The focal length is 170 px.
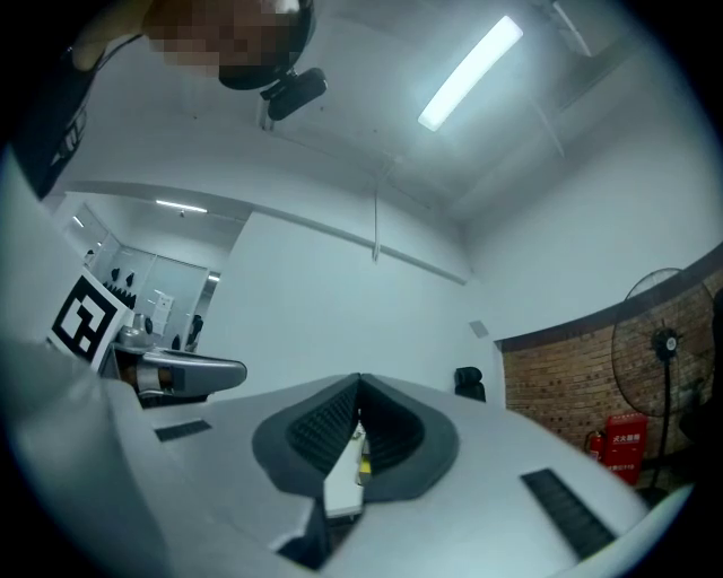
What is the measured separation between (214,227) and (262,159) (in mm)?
1756

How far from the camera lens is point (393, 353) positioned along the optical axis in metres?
1.181

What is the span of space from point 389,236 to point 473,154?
5.053ft

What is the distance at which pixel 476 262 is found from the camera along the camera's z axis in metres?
2.002

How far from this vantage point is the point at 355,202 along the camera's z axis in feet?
4.913

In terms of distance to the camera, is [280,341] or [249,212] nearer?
[280,341]

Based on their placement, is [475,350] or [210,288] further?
[210,288]

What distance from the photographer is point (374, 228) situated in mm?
1470

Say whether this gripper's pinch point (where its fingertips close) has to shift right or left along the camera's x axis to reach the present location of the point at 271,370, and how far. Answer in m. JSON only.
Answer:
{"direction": "left", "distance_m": 0.501}

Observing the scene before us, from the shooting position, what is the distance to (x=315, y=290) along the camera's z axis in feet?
3.554

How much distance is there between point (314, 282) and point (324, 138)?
1.777 meters

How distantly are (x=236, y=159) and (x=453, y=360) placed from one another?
2.704m

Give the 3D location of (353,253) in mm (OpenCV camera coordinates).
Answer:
(-101, -295, 1326)

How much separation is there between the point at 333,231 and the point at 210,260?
89.16 inches

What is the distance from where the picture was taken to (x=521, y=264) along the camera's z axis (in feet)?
4.775

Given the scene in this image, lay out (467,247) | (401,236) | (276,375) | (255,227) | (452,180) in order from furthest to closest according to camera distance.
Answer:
(467,247), (452,180), (401,236), (255,227), (276,375)

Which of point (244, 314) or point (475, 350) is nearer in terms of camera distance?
point (244, 314)

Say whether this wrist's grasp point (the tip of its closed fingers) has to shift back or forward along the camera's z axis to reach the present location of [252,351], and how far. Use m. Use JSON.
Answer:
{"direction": "forward", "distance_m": 0.685}

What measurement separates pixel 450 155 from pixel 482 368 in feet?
8.015

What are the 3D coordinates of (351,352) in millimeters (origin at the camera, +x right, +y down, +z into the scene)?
(-88, 396, 1048)

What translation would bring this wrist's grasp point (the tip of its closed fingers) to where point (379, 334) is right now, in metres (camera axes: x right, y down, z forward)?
(0.100, 0.258, 1.072)

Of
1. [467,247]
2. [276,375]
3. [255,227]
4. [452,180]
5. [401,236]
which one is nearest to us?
[276,375]

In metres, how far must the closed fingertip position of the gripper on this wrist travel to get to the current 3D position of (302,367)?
0.935

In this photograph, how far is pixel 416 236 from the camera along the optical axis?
5.600 feet

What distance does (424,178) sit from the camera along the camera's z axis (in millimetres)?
1901

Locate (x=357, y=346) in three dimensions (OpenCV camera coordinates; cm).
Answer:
(-5.4, 36.1, 108.0)

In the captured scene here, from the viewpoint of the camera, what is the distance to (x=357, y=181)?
1646 millimetres
